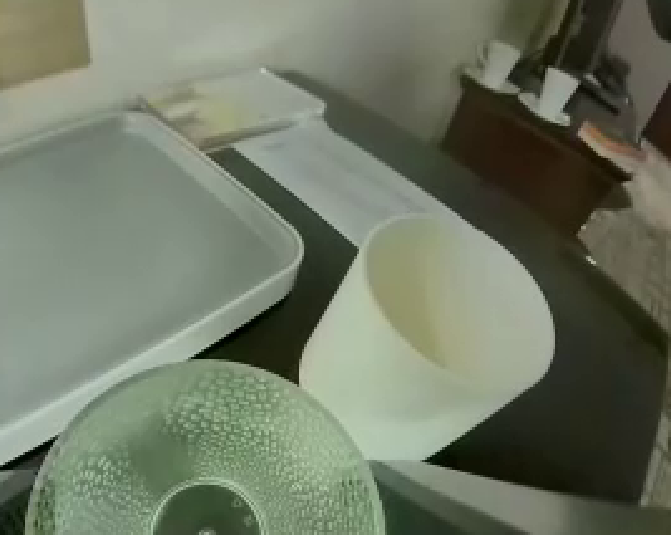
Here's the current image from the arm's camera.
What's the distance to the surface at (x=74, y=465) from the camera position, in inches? 2.3 in
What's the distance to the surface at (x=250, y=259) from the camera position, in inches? 9.3 in
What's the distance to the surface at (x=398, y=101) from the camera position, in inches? 33.1 in
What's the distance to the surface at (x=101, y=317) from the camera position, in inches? 6.9 in
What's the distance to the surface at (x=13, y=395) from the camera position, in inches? 5.1 in
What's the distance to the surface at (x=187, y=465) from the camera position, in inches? 2.9 in
